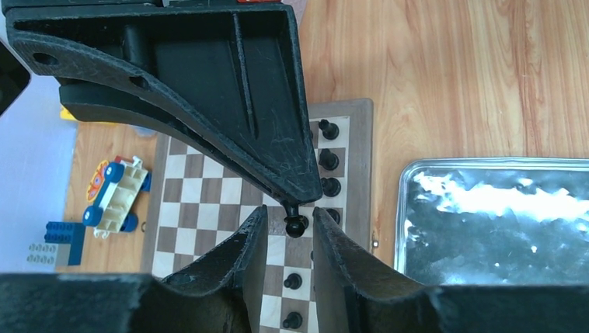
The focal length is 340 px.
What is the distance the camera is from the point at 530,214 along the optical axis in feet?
0.93

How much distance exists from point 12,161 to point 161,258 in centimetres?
30.2

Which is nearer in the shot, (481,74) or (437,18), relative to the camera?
(481,74)

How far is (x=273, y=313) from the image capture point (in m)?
0.34

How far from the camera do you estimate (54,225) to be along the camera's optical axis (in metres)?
0.51

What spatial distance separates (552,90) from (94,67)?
355 mm

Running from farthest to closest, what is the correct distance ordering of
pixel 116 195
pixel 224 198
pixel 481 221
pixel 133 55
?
pixel 116 195 → pixel 224 198 → pixel 481 221 → pixel 133 55

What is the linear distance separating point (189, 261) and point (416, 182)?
10.53 inches

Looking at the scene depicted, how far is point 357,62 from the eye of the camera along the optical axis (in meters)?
0.38

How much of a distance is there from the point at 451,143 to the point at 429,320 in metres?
0.33

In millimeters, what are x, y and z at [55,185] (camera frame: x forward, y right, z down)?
(551, -397, 32)

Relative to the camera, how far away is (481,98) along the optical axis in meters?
0.32

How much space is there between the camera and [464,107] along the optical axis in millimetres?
328

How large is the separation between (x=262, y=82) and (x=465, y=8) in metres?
0.31

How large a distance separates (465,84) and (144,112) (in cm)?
30.2

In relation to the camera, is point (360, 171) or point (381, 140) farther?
point (381, 140)

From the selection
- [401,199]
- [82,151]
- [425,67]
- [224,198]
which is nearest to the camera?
[401,199]

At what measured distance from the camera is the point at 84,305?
0.03 metres

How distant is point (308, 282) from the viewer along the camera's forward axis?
328mm

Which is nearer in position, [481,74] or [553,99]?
[553,99]

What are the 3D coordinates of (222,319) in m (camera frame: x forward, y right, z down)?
(0.047, -0.010, 0.022)

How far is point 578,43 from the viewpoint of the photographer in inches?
11.86

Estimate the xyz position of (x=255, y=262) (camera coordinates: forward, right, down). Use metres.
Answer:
(0.092, -0.011, 0.027)
